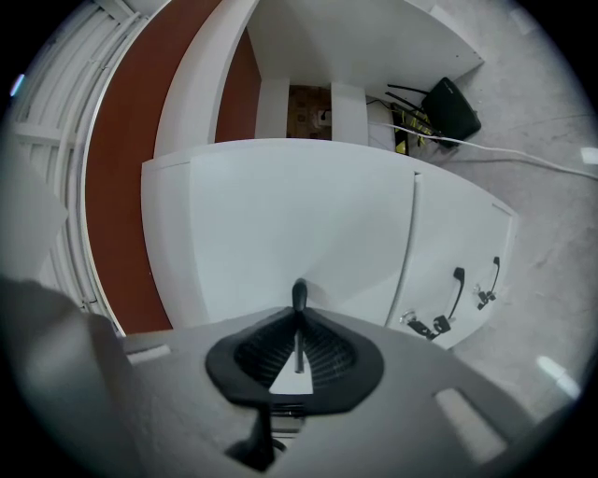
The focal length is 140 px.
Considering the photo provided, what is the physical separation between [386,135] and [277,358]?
0.87 metres

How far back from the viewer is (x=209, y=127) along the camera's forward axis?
0.352 feet

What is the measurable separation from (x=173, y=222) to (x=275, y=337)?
0.476 ft

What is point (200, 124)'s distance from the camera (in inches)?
4.15

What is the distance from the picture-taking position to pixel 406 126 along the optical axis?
1.205 ft

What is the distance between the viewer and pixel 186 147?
0.11 m

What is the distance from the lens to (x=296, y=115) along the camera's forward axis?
560 millimetres

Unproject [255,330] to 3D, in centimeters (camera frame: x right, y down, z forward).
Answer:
(-2.4, 5.2, 6.9)

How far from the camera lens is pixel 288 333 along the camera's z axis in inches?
3.67

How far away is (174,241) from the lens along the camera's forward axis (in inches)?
4.75

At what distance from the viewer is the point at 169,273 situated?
0.420 ft

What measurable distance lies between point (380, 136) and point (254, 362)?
0.85 m

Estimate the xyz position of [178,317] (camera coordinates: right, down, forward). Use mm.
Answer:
(-159, 105, 138)

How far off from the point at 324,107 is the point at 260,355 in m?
0.88

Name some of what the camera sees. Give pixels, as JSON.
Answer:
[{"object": "black box", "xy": [451, 108]}]
